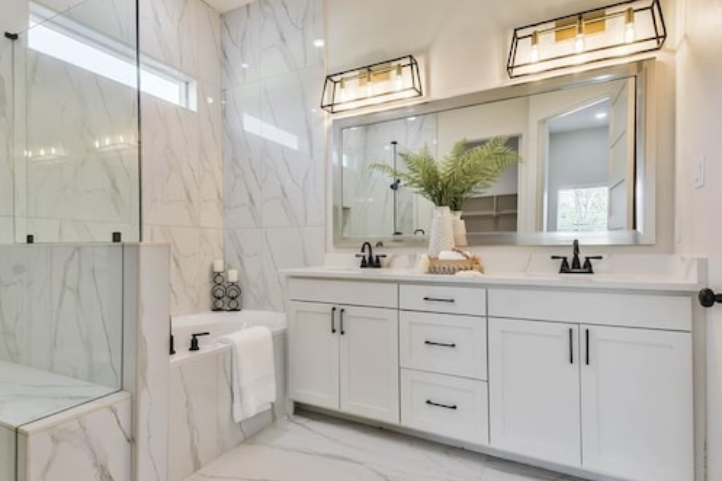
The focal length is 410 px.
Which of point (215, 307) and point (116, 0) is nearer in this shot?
point (116, 0)

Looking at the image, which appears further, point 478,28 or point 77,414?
point 478,28

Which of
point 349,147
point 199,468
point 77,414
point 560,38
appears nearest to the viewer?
point 77,414

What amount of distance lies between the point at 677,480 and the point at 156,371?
2.05 m

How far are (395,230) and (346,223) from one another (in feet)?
1.22

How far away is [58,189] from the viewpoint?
205 centimetres

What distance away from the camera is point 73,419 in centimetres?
134

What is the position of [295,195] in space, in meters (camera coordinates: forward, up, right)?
(3.05, 0.33, -0.50)

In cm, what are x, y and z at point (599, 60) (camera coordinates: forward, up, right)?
(229, 92, 121)

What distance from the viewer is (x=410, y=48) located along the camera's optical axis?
109 inches

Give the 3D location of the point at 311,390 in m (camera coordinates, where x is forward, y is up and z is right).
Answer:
(2.41, -0.89, -0.30)

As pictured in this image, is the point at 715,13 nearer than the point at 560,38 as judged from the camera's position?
Yes

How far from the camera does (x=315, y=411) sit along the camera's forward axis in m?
2.55

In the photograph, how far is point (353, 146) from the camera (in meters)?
2.92

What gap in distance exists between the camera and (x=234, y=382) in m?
2.11

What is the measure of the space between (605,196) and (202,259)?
104 inches

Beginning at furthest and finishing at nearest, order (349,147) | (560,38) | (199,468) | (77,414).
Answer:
1. (349,147)
2. (560,38)
3. (199,468)
4. (77,414)

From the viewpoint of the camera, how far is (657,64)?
2169 millimetres

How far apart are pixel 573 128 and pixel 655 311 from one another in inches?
42.6

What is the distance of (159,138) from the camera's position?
2.79 metres

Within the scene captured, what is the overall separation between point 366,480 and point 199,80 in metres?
2.95

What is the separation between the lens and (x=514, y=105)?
2464 millimetres

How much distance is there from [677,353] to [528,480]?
81 centimetres
